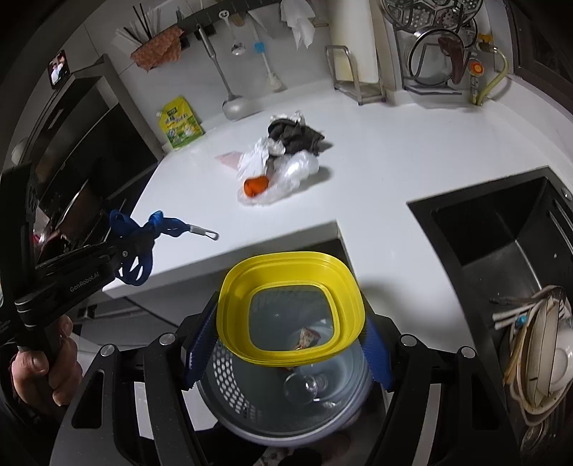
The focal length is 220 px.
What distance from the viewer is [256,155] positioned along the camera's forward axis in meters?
0.31

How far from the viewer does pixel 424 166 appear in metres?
0.28

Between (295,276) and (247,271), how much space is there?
2.9cm

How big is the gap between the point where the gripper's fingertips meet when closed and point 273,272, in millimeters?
22

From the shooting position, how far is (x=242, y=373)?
359 mm

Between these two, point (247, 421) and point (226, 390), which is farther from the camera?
point (226, 390)

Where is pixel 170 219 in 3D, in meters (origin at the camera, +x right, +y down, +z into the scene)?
(-0.116, -0.025, 0.194)

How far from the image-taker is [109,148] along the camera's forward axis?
0.56 meters

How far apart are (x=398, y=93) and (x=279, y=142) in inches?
14.26

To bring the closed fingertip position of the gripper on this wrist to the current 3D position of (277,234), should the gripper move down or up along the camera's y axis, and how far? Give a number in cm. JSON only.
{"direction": "up", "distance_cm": 5.0}

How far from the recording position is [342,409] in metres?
0.20

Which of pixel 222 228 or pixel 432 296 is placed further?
pixel 222 228

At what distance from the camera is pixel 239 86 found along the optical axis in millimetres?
575

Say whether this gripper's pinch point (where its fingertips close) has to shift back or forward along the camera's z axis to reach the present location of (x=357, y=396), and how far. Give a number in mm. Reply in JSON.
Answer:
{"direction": "forward", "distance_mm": 66}

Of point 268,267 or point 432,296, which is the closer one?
point 268,267

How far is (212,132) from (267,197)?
1.642 feet

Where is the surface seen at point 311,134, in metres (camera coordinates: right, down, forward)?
(0.041, -0.191, 0.348)

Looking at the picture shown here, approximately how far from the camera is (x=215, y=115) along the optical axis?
25.38 inches

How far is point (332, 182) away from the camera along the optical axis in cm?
30.9

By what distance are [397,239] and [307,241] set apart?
0.387ft

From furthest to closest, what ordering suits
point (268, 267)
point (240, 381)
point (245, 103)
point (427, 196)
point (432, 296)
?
point (245, 103) → point (240, 381) → point (427, 196) → point (432, 296) → point (268, 267)

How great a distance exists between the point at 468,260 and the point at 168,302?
646 mm

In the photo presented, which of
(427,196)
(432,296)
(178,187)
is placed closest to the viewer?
(432,296)

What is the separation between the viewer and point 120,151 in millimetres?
582

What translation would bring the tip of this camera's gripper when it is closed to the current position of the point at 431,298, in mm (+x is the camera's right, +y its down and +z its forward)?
(138, 15, 46)

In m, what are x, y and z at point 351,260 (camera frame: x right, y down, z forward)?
(0.068, 0.017, 0.229)
